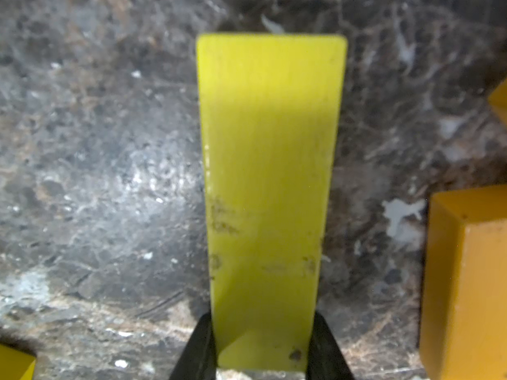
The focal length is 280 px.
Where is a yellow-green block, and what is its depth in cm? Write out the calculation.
Pixel: (268, 171)
Edges: (205, 201), (327, 204)
Apparent span = sqrt((327 - 205)^2 + (204 - 201)^2) = 122 px
True span: about 2.8 cm
Distance = focal length * true span / apparent span = 280 * 2.8 / 122 = 6.4 cm
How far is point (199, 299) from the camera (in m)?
0.094
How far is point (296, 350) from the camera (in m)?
0.081
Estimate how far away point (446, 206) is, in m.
0.070
